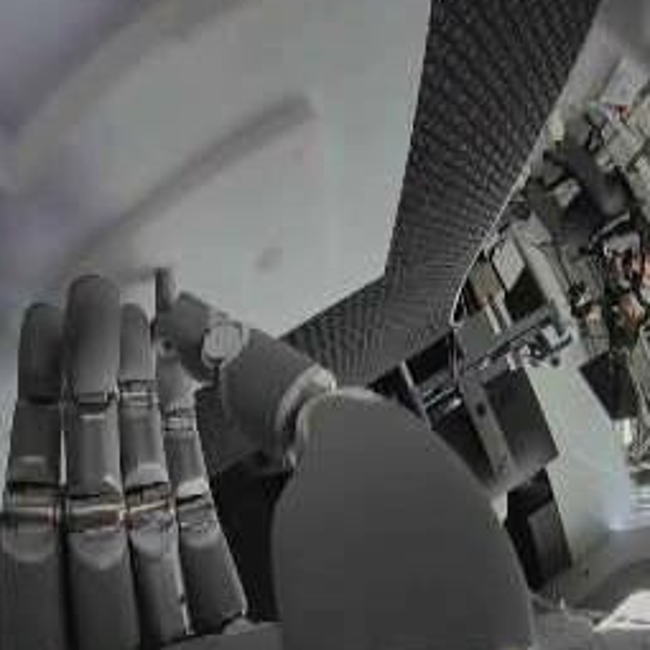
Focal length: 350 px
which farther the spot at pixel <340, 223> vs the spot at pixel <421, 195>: The spot at pixel <421, 195>
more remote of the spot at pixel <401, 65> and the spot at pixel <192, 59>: The spot at pixel <401, 65>
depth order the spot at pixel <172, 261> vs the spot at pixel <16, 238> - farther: The spot at pixel <172, 261>
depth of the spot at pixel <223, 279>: 15.9cm
